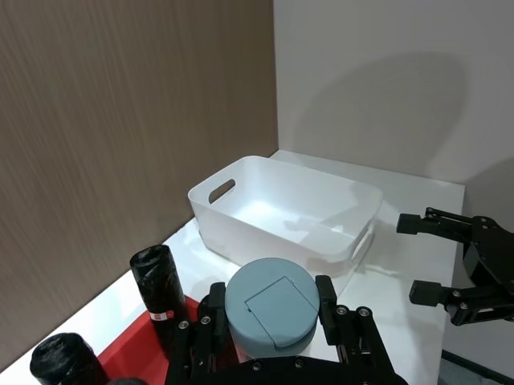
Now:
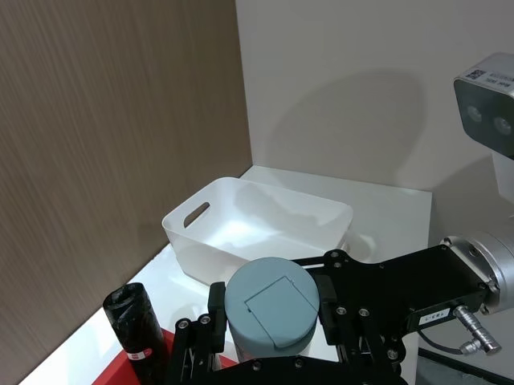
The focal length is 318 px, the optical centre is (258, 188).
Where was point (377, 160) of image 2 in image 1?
[409, 148]
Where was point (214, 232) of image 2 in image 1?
[239, 209]
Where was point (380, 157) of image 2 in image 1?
[412, 146]
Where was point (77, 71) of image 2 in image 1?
[115, 37]
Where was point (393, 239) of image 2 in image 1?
hidden
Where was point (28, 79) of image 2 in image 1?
[69, 40]
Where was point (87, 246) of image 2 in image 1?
[116, 212]
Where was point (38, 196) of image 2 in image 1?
[72, 157]
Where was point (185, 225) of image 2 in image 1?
[211, 201]
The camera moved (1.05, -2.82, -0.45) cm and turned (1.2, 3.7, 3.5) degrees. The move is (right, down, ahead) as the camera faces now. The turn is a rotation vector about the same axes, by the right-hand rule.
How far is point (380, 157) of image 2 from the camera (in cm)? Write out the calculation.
Match in image 1: (412, 146)
Lens distortion: small
With the camera's turn undone = (412, 146) rotated by (-1.2, -3.7, -3.5) degrees = (384, 145)
Shift in y = 145 - 157 = -12 px
Pixels from centre = 145 - 188 = -43 px
Depth = (focal length * move down - pixels from centre * move ahead) / shift = (318 * (-2.82) - (-43) * (-0.45)) / (-12) = (-896.76 - 19.35) / (-12) = -916.11 / (-12) = 76.3 cm
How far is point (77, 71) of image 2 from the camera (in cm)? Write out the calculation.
Match in image 1: (115, 37)
Lens distortion: small
With the camera's turn undone = (115, 37) rotated by (-1.2, -3.7, -3.5) degrees = (82, 50)
Shift in y = 50 - 71 = -21 px
Pixels from centre = 50 - 188 = -138 px
Depth = (focal length * move down - pixels from centre * move ahead) / shift = (318 * (-2.82) - (-138) * (-0.45)) / (-21) = (-896.76 - 62.1) / (-21) = -958.86 / (-21) = 45.7 cm
